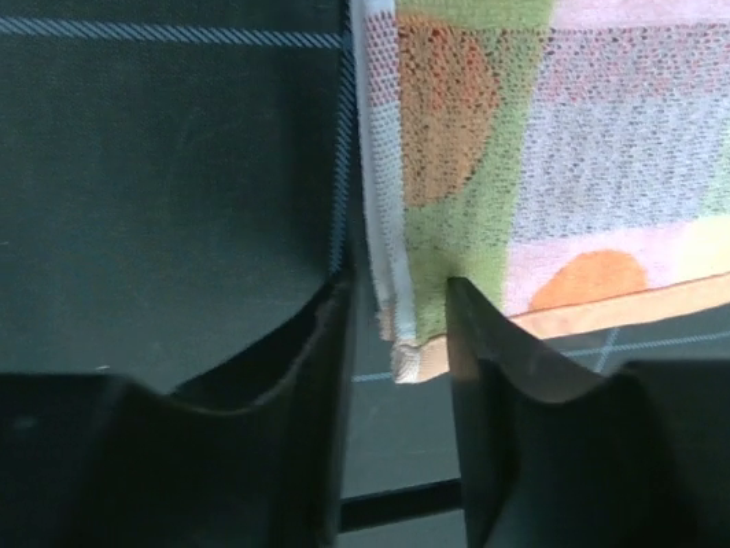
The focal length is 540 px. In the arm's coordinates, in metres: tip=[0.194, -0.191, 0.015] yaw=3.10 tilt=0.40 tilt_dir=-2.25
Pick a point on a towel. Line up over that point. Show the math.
Towel: pixel (605, 73)
Going straight down, the gripper lands at: (400, 287)
Offset right in the image ~ 0.050 m
Offset up in the image ~ 0.057 m
Image right, in the arm's axes = (cos(yaw), sin(yaw)) = (cos(3.10), sin(3.10)) = (-0.999, 0.042)
Image up, in the arm's axes = (-sin(yaw), cos(yaw)) = (-0.042, -0.999)
Move = offset right * image right + offset up * image up = 0.050 * (-0.999, 0.042) + 0.057 * (-0.042, -0.999) = (-0.052, -0.055) m
New position = tip + move = (0.194, -0.191) + (-0.052, -0.055) = (0.142, -0.246) m
Length of the move = sqrt((-0.052)**2 + (-0.055)**2) = 0.076 m
Lined up before moving (within 0.02 m)? 0.076 >= 0.02, so no
